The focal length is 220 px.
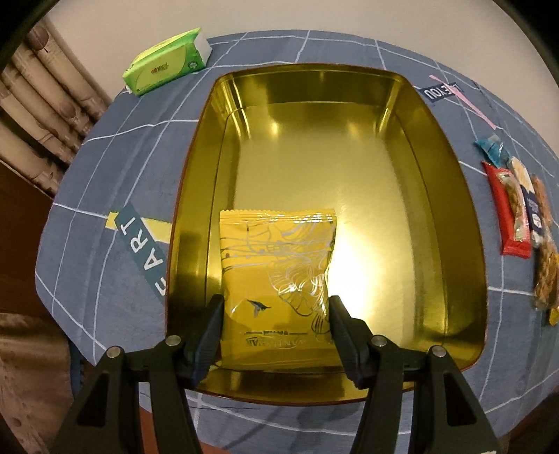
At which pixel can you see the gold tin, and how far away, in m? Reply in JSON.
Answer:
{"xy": [349, 174], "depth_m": 0.156}

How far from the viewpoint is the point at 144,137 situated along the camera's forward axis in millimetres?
204

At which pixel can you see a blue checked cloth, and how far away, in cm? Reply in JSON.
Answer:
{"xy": [115, 157], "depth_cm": 20.6}

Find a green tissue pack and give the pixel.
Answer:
[164, 66]

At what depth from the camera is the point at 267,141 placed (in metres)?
0.17

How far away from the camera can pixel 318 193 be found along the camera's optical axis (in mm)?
154

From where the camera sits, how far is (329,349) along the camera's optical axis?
0.306 ft

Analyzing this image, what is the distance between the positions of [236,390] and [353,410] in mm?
87

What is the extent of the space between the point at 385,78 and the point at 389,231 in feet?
0.45

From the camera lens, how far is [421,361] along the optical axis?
0.06m

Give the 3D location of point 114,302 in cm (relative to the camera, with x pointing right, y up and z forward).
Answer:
(-14.6, -5.6, 14.9)

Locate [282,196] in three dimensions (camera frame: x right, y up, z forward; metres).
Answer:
(0.005, 0.033, 0.157)

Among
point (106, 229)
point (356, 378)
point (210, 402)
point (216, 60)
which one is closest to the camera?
point (356, 378)

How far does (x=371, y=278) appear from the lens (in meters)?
0.13

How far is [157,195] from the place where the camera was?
17.3 centimetres

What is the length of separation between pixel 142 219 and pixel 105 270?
0.07m

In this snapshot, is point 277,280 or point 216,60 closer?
point 277,280

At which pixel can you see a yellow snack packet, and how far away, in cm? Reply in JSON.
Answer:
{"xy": [275, 275], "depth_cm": 10.2}

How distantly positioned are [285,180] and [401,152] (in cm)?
11.0

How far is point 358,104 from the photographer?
6.67 inches

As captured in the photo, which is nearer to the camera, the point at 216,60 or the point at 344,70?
the point at 344,70
